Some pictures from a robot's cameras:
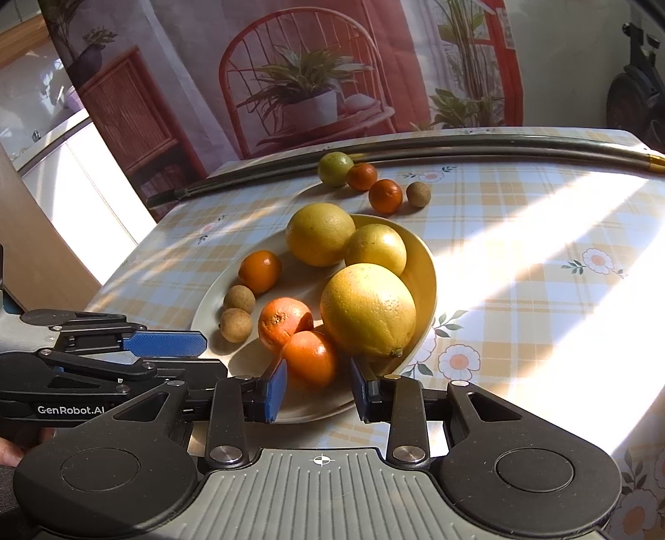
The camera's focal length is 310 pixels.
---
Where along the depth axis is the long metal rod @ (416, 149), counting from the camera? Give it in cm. about 36.5 cm
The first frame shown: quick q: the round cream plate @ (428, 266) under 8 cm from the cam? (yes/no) no
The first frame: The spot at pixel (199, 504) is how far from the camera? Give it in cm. about 4.2 cm
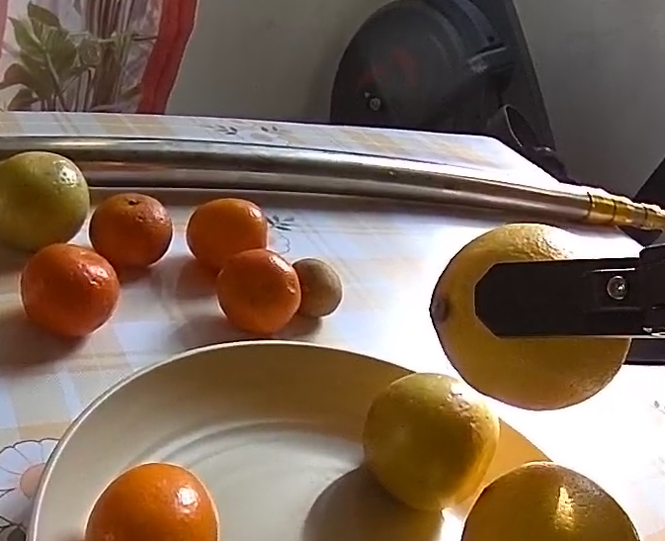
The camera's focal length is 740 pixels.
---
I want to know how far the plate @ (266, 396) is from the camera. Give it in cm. about 25.9 cm
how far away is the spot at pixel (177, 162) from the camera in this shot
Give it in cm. about 40.2 cm
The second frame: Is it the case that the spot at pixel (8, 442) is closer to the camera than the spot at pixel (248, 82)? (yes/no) yes
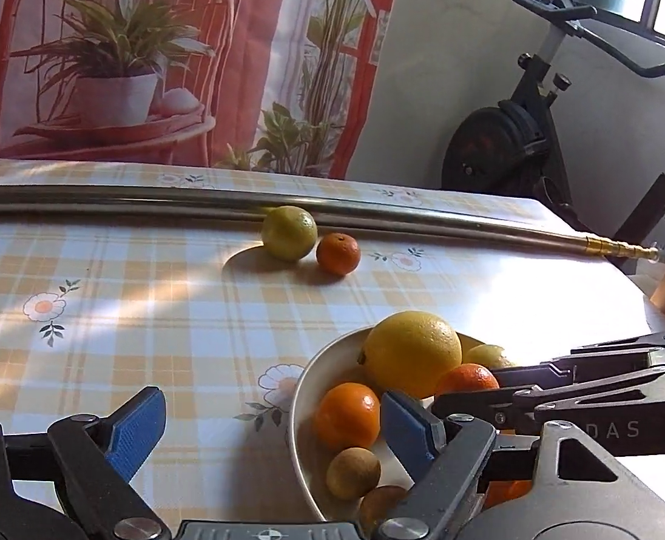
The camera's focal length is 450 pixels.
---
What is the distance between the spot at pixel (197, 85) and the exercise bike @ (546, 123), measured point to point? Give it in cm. about 98.1 cm
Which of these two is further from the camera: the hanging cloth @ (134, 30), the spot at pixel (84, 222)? the hanging cloth @ (134, 30)
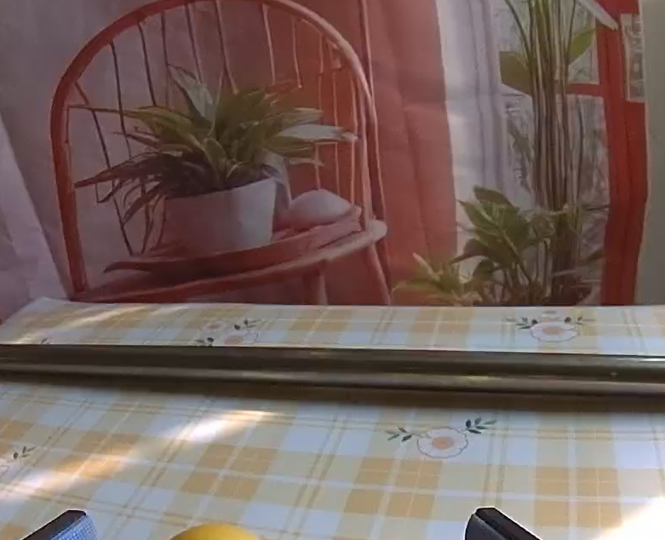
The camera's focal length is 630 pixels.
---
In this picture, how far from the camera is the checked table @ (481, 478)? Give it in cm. about 34.4 cm
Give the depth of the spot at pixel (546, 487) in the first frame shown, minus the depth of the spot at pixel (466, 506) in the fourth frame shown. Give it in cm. -28.9 cm
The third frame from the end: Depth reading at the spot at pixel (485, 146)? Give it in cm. about 73.1 cm
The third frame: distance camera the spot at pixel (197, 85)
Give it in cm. about 72.2 cm
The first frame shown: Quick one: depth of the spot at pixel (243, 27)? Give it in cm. about 51.5 cm
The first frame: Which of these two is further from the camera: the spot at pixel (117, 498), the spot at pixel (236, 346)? the spot at pixel (236, 346)
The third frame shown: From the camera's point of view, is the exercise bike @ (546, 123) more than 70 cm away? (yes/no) yes
